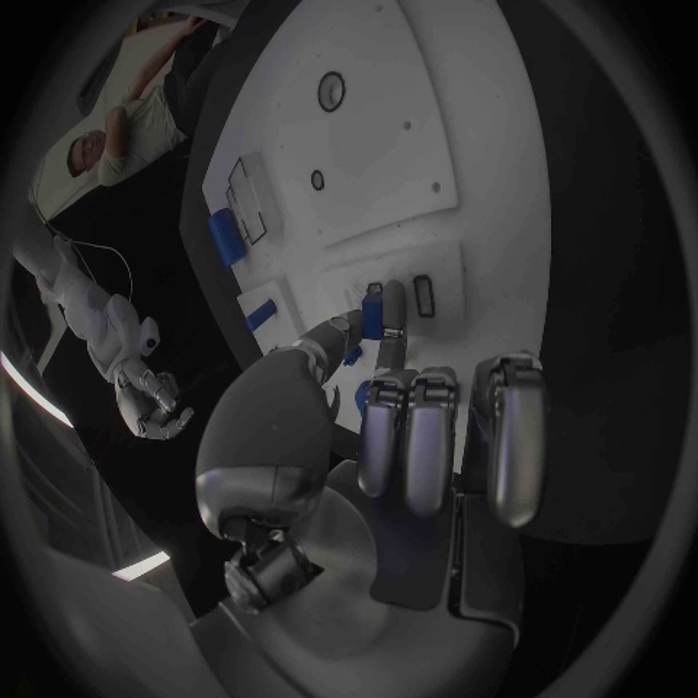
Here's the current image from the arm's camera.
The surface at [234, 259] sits 23 centimeters from the camera.
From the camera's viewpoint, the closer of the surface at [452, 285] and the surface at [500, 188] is the surface at [500, 188].
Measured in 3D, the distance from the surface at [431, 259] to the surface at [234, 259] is 24 centimeters.
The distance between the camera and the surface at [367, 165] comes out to 10 centimeters.
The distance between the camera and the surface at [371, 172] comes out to 10 centimeters.
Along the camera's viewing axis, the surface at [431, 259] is 11 centimeters out.
